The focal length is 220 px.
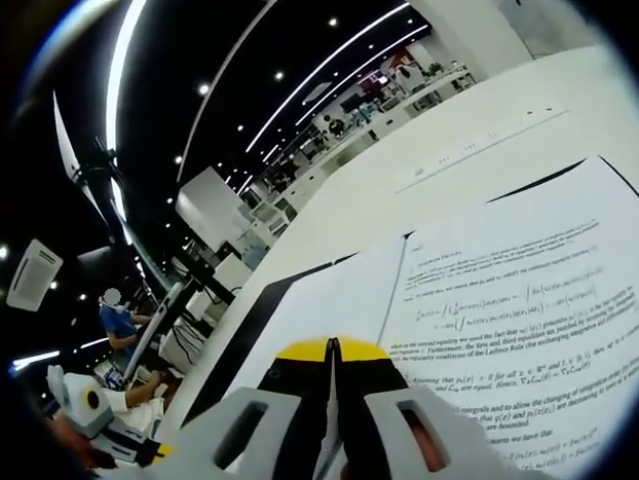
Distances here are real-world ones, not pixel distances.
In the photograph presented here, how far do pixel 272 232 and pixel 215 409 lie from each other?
11.231ft

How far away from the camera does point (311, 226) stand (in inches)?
19.76

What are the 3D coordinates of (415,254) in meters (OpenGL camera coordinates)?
(0.075, -0.011, -0.158)

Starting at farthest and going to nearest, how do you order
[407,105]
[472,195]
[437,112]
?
1. [407,105]
2. [437,112]
3. [472,195]

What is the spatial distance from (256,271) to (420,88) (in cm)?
437.1

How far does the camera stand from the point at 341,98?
495.4 cm

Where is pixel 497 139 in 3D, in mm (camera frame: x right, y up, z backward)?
(226, 131, -185)

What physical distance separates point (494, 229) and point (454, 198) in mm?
82

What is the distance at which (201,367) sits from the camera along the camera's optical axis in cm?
32.7

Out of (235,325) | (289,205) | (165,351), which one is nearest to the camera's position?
(235,325)

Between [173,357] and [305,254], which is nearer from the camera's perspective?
[305,254]

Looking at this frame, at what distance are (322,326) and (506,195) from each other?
0.196m

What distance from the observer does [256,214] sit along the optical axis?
3.286 m

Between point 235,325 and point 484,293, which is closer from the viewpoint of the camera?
point 484,293

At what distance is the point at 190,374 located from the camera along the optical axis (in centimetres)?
34.2

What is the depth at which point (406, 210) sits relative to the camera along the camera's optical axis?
0.238 meters

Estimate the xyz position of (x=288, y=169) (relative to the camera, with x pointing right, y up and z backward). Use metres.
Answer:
(-0.750, 1.680, -4.929)

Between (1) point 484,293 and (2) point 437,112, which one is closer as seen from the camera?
(1) point 484,293

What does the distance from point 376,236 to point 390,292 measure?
0.104 meters

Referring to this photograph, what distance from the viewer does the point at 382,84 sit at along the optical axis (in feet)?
12.130

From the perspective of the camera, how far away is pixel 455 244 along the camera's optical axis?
13.0cm

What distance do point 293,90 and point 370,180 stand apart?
503.2 centimetres

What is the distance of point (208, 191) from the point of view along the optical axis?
4.217m
